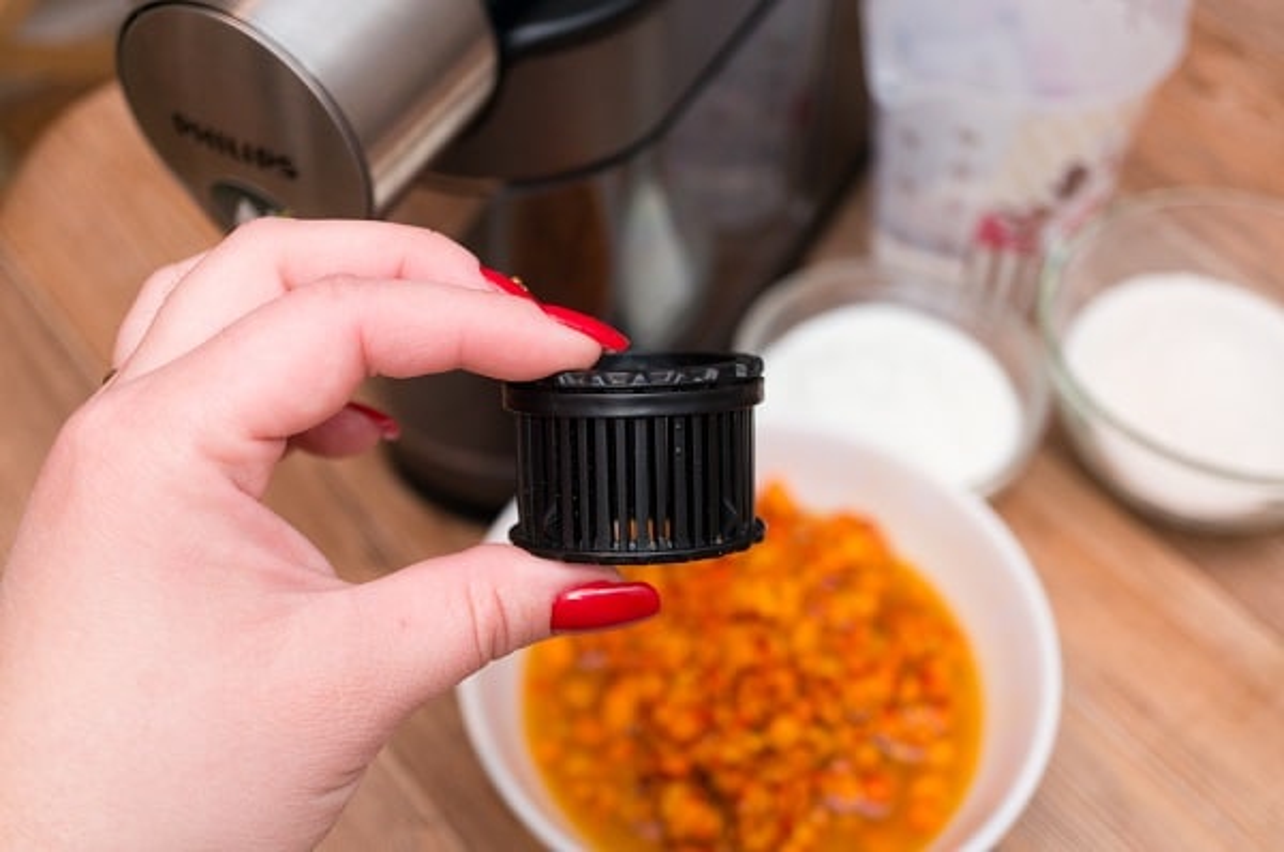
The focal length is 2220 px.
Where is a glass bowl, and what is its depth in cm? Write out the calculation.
Position in the image: (904, 367)
Opposite edges: (750, 309), (1045, 420)
Size in pixels = sqrt((1045 - 750)^2 + (420 - 309)^2) = 315 px
Actual size ≈ 9.4 cm
Depth = focal length * actual size / size in pixels = 2220 * 9.4 / 315 = 66.2 cm
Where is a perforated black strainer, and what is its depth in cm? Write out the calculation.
Position in the image: (638, 459)
Opposite edges: (518, 487), (752, 433)
Size in pixels = sqrt((752 - 518)^2 + (487 - 433)^2) = 240 px
Actual size ≈ 4.3 cm
Depth = focal length * actual size / size in pixels = 2220 * 4.3 / 240 = 39.8 cm
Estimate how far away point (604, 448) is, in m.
0.39
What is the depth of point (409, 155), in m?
0.46
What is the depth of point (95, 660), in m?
0.38
